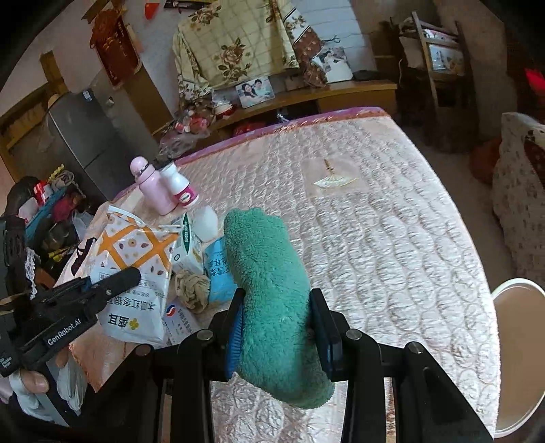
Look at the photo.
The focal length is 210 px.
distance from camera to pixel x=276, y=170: 425 mm
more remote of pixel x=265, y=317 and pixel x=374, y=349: pixel x=265, y=317
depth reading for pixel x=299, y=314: 99 mm
